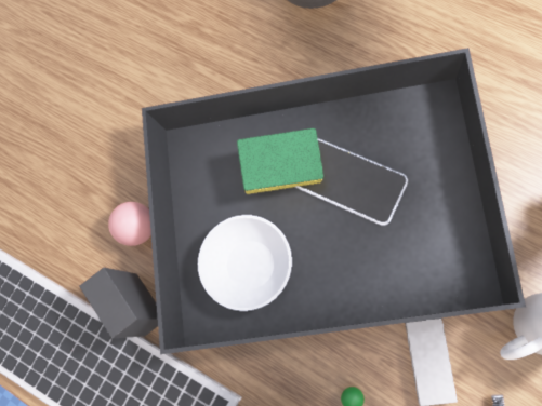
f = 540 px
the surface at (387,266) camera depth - 66.3 cm
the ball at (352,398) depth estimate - 61.5 cm
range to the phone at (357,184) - 68.3 cm
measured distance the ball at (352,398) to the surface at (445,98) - 38.9 cm
